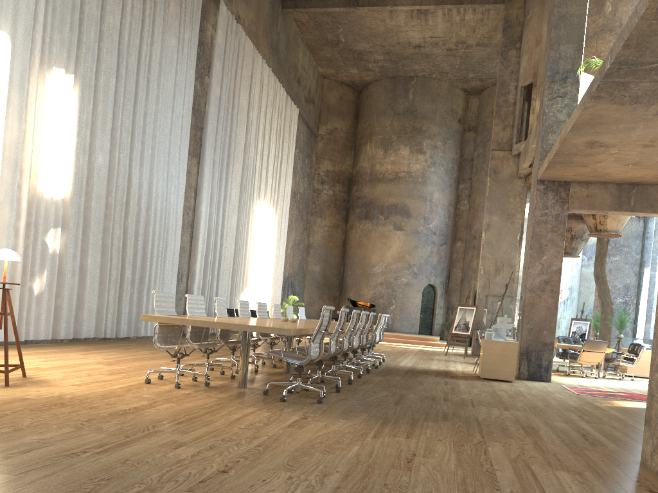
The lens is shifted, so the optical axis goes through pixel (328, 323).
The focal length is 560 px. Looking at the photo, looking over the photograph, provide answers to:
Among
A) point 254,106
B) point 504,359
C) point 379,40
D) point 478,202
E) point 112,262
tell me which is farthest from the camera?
point 478,202

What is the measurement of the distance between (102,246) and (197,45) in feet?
19.8

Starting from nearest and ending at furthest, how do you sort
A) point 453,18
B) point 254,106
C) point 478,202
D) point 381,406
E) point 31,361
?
1. point 381,406
2. point 31,361
3. point 254,106
4. point 453,18
5. point 478,202

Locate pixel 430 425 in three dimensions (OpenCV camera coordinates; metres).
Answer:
(0.93, 0.95, 5.18)

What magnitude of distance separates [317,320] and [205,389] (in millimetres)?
5929

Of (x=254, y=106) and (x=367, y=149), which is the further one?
(x=367, y=149)

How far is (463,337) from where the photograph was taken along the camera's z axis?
16.2 meters

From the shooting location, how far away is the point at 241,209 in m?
16.9

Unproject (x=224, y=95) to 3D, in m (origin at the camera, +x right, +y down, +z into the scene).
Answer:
(-2.78, -6.06, 15.04)

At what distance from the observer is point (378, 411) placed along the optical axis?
5.73 metres

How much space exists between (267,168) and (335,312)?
9.55 meters

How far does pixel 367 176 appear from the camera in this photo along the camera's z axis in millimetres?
25541

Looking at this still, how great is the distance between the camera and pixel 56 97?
899 centimetres

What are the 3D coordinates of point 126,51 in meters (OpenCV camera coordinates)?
(-3.84, -5.17, 10.73)

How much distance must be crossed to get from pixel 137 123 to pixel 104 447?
937 centimetres

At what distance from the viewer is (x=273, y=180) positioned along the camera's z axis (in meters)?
19.6

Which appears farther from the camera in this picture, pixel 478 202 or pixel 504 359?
pixel 478 202

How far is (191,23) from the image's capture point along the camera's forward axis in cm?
1299

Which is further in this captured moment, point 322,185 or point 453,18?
point 322,185

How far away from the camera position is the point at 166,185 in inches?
496

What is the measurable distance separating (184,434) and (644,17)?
5.34 meters

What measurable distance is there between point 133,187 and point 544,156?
8084mm

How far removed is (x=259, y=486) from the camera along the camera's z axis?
9.84ft
